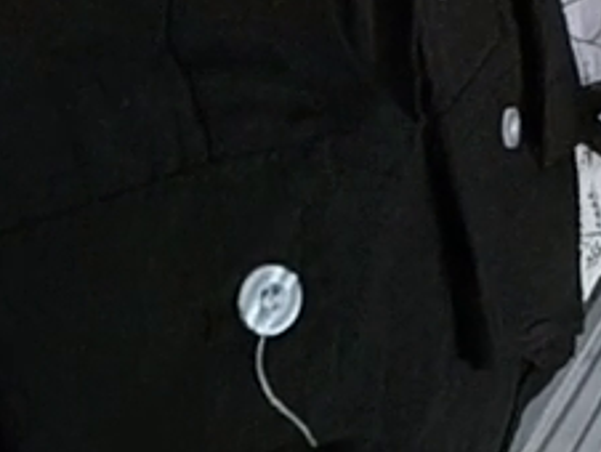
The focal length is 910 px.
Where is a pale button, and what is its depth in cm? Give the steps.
Location: (272, 293)
Edges: (269, 264), (269, 336)
Span in pixels = 336 - 264 = 72 px
Real span ≈ 1.2 cm
Depth = focal length · real span / span in pixels = 910 · 1.2 / 72 = 15.2 cm
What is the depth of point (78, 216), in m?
0.12
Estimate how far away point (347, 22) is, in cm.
15.5
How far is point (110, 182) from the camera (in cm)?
12.2
